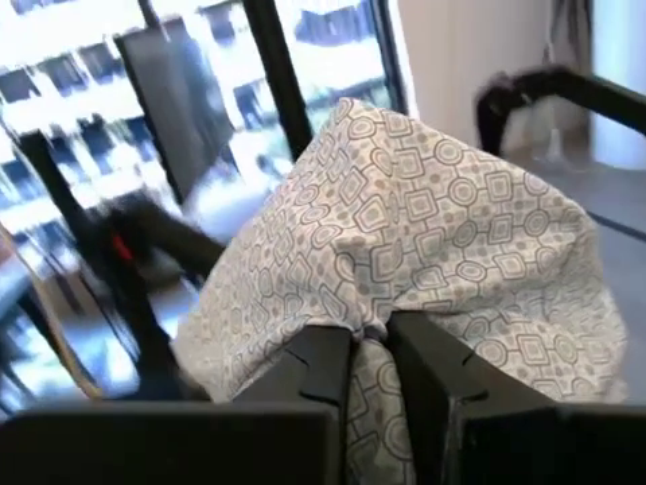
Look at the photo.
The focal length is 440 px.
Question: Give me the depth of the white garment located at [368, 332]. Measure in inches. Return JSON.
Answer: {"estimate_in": 3.7}

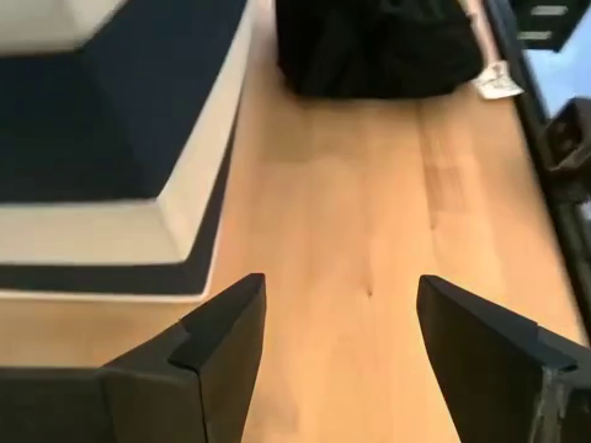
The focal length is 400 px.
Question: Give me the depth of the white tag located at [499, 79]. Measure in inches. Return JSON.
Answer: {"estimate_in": 16.4}

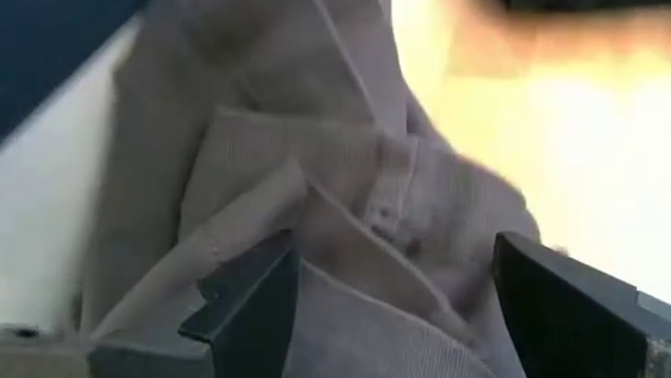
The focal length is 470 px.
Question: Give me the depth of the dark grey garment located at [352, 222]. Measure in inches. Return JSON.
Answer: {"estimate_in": 4.5}

